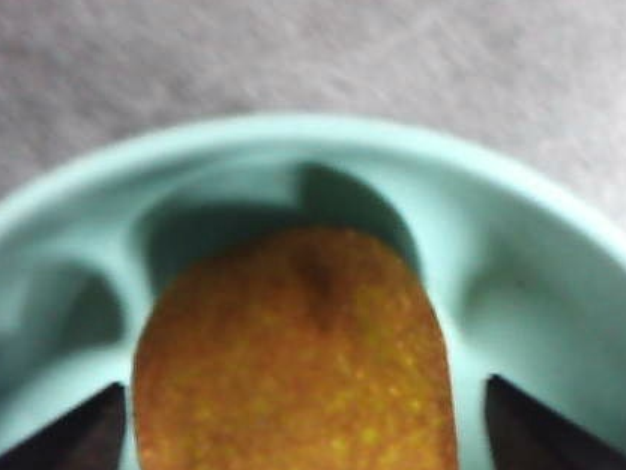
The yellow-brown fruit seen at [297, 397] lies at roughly 96 millimetres from the camera.
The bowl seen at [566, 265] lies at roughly 126 millimetres from the camera.
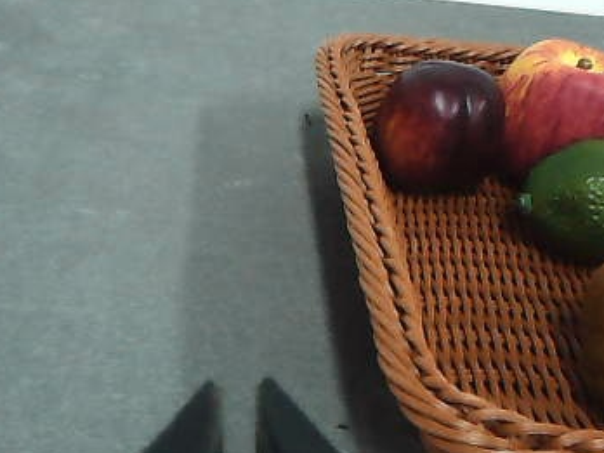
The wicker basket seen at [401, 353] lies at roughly 225 millimetres from the camera.
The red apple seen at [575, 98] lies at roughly 381 millimetres from the camera.
